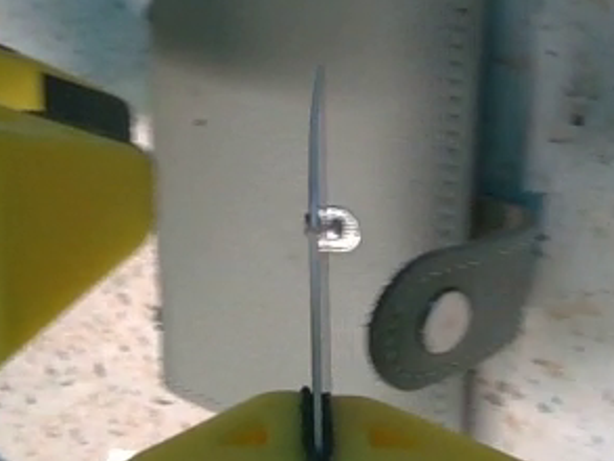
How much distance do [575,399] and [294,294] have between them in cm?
5.6

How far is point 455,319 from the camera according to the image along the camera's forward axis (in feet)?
0.41

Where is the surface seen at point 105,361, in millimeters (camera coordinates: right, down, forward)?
(-59, 38, 248)

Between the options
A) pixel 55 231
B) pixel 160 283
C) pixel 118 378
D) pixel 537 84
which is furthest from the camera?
pixel 118 378

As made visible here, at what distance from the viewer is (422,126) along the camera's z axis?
13.7 centimetres

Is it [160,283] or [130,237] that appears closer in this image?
[130,237]

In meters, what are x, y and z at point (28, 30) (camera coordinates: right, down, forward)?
(-0.080, -0.057, 0.229)

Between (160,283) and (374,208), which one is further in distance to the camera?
(160,283)

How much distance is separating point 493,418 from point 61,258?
0.09 meters

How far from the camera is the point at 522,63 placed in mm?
138

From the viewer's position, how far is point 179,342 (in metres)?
0.20

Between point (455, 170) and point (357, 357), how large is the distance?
44 mm

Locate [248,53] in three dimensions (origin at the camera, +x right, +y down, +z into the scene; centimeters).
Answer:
(-1.1, -3.4, 15.6)

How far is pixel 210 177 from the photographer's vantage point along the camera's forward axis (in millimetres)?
174

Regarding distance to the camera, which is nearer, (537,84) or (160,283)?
(537,84)

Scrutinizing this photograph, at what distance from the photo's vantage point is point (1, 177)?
10.5 cm

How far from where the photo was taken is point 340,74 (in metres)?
0.14

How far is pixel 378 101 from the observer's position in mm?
141

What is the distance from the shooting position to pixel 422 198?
0.14 meters

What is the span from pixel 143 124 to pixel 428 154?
93 millimetres

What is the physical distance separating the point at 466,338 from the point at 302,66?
56 millimetres

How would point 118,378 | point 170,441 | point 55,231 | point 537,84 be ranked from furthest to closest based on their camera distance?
point 118,378 → point 537,84 → point 55,231 → point 170,441
